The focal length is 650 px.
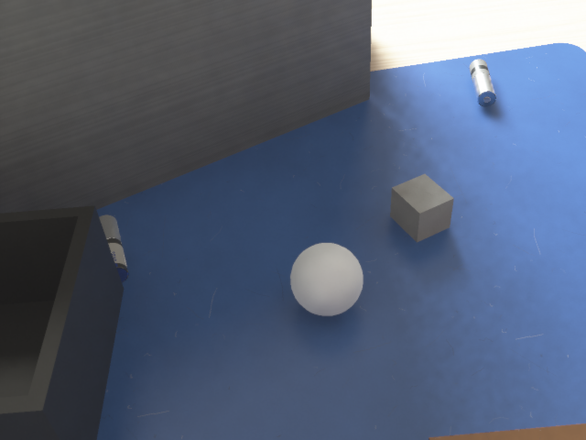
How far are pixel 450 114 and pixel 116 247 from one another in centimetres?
27.1

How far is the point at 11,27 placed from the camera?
347mm

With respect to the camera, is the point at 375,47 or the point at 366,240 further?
the point at 375,47

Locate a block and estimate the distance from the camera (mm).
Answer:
(421,207), 389 mm

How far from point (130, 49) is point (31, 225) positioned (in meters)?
0.123

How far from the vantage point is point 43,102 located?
0.379 meters

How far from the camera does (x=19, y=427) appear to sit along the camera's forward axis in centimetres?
25.9

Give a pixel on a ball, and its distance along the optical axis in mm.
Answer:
[326, 279], 336 mm

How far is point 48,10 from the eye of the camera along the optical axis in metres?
0.352

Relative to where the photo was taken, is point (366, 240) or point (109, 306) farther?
point (366, 240)

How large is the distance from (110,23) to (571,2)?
18.48 inches

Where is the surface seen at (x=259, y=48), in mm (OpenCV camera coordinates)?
(-23, -116, 439)

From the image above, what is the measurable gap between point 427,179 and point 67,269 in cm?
22.1

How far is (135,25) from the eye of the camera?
38.3 cm

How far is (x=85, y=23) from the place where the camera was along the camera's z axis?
36.7 cm

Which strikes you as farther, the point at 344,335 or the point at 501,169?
the point at 501,169

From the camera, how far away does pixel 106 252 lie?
357mm

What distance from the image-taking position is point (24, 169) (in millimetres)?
396

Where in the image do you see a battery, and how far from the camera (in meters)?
[482,82], 0.507 meters

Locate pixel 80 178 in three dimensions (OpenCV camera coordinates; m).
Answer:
(-0.138, -0.027, 0.421)
